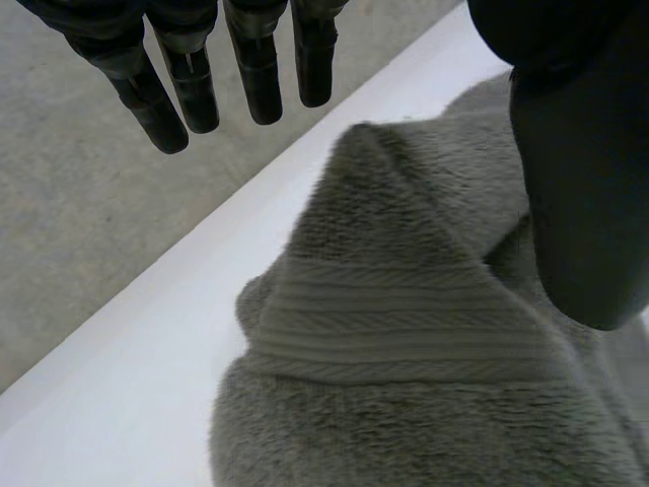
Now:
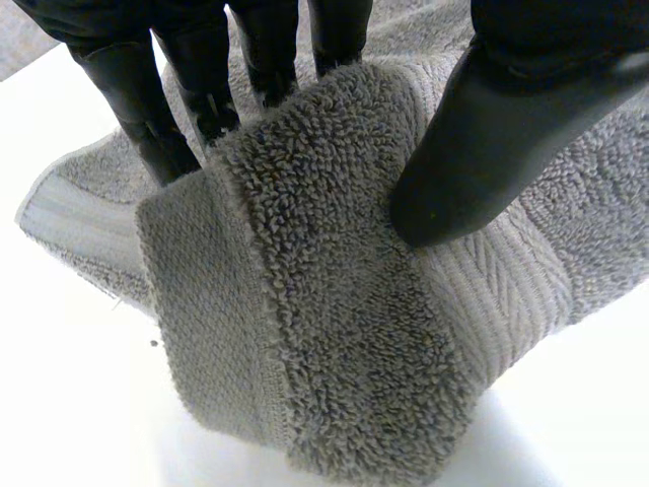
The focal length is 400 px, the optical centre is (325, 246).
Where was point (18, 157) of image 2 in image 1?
[77, 406]
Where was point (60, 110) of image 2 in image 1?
[114, 355]
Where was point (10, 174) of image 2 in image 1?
[68, 424]
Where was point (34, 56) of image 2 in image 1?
[106, 300]
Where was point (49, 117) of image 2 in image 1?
[105, 362]
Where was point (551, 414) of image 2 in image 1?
out of view
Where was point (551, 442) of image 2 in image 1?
out of view
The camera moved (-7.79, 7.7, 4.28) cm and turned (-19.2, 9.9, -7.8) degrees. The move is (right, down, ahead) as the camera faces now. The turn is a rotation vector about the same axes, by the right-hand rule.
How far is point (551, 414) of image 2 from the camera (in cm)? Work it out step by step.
Same point in image 1: out of view, so can't triangulate
Depth by eye ≈ 17.5 cm
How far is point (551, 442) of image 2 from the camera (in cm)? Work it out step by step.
Same point in image 1: out of view, so can't triangulate
Depth by eye ≈ 16.9 cm
